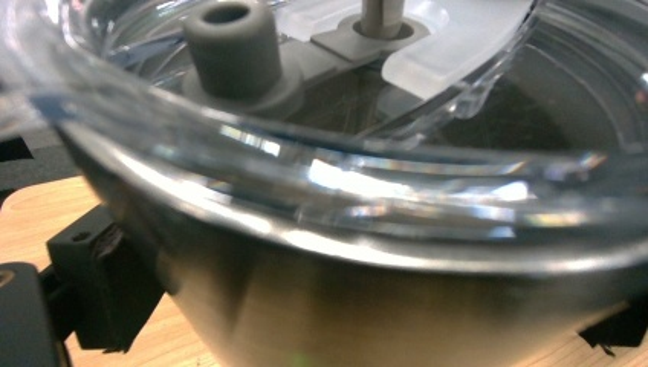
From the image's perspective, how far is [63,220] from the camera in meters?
0.376

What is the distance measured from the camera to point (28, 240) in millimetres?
354

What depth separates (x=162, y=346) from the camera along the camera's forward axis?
0.282 m

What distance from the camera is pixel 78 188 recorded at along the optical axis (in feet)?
1.354

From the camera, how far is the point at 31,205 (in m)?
0.390

